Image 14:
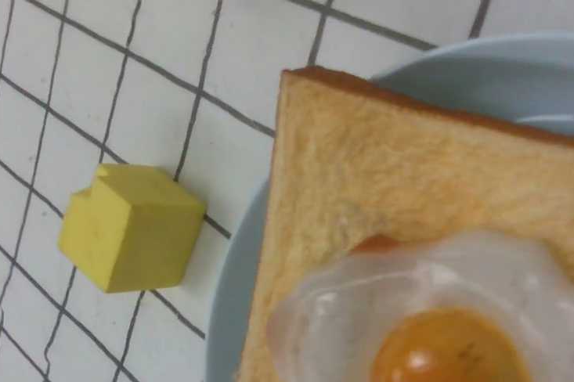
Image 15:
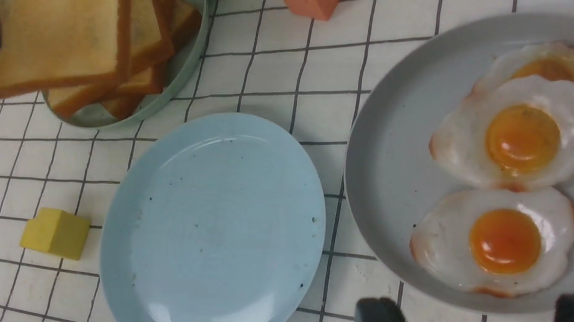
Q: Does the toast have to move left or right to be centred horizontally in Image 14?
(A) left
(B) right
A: A
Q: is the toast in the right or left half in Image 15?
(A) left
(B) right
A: A
